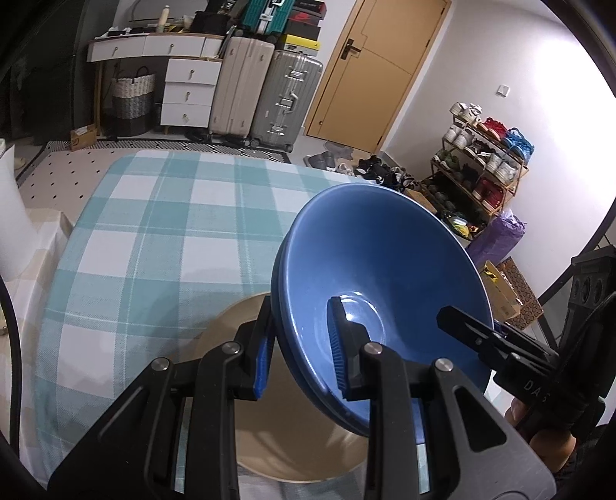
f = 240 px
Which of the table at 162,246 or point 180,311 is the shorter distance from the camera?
point 180,311
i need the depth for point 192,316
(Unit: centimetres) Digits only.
26.7
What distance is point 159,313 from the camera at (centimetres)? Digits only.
25.1
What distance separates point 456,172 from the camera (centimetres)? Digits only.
168.2
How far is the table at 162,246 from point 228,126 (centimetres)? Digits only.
163.9
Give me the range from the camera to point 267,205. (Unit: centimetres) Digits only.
48.2
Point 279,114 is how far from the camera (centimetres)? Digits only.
165.9
